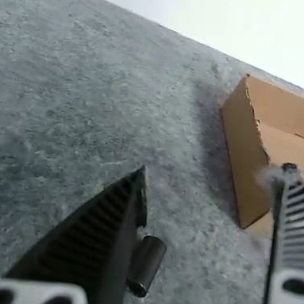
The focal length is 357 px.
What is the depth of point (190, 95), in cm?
38.0
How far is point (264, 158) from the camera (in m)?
0.286
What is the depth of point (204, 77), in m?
0.418
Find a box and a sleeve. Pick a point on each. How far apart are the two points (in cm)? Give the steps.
Box: at (248, 150), depth ~ 31.2 cm
Sleeve: at (144, 263), depth ~ 21.7 cm
Difference in the image plane ~ 10.5 cm
Depth difference = 31.2 - 21.7 = 9.5 cm
Total distance = sqrt(difference in the image plane**2 + depth difference**2) = sqrt(10.5**2 + 9.5**2) = 14.2 cm
